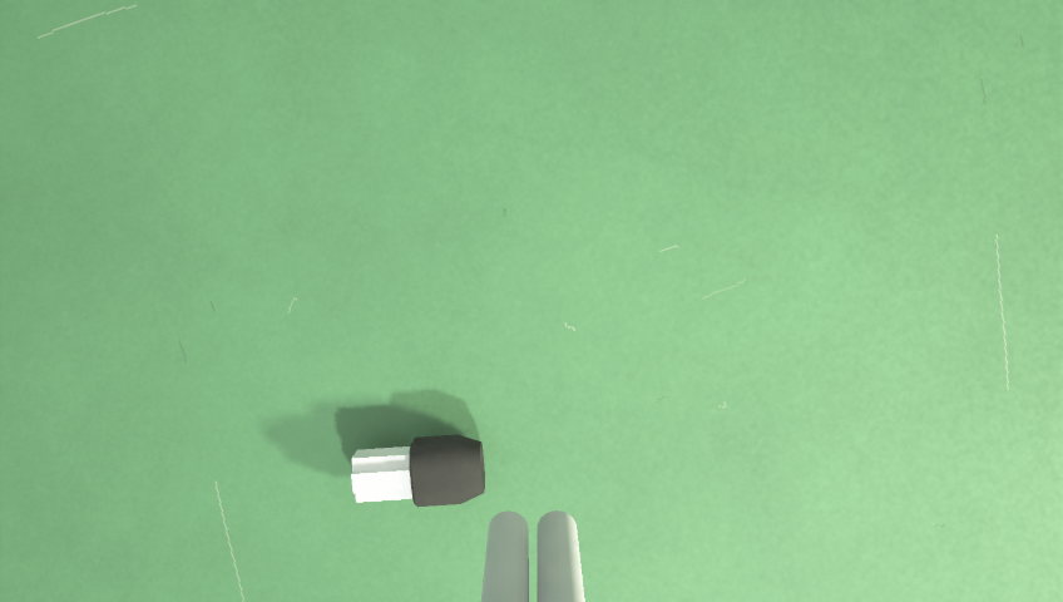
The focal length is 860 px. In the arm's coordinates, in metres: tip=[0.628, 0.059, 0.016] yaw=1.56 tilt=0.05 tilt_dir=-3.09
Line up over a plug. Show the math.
Plug: pixel (421, 472)
Where the gripper would land: (533, 377)
Gap right in the picture ≈ -0.028 m
Gap up in the picture ≈ -0.020 m
Picture right, in the arm's axes = (cos(yaw), sin(yaw)) = (cos(1.56), sin(1.56)) = (0.011, 1.000)
Picture up, in the arm's axes = (-sin(yaw), cos(yaw)) = (-1.000, 0.011)
Move = gap right × picture right + gap up × picture up = -0.028 × (0.011, 1.000) + (-0.020) × (-1.000, 0.011) = (0.020, -0.028) m
Target = tip + move = (0.628, 0.059) + (0.020, -0.028) = (0.648, 0.031) m
Length of the move = √(0.020² + (-0.028)²) = 0.034 m
Lined up to begin with (within 0.02 m)? 0.034 ≥ 0.02, so no
